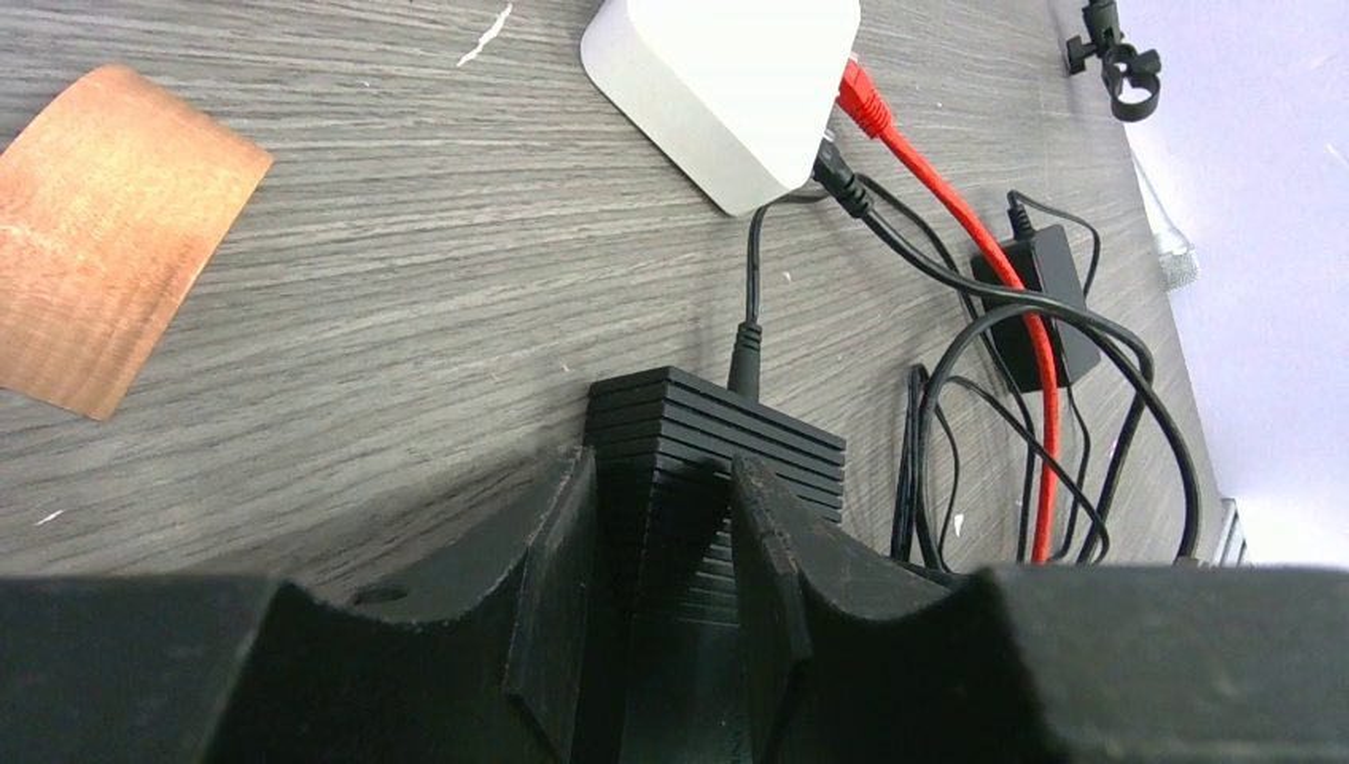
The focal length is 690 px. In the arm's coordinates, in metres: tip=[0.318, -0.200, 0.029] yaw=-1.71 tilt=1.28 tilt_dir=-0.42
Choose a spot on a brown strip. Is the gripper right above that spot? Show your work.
Brown strip: pixel (128, 174)
Where the gripper would land: (662, 468)
Gap right in the picture ≈ -0.099 m
Gap up in the picture ≈ 0.031 m
Picture right, in the arm's axes = (cos(yaw), sin(yaw)) = (cos(-1.71), sin(-1.71)) = (-0.139, -0.990)
Picture up, in the arm's axes = (-sin(yaw), cos(yaw)) = (0.990, -0.139)
Move = gap right · picture right + gap up · picture up = -0.099 · (-0.139, -0.990) + 0.031 · (0.990, -0.139) = (0.044, 0.094) m
Goal = tip + move = (0.318, -0.200) + (0.044, 0.094) = (0.362, -0.106) m
Distance to move = √(0.044² + 0.094²) = 0.104 m
Lined up (within 0.02 m)? 0.104 ≥ 0.02, so no
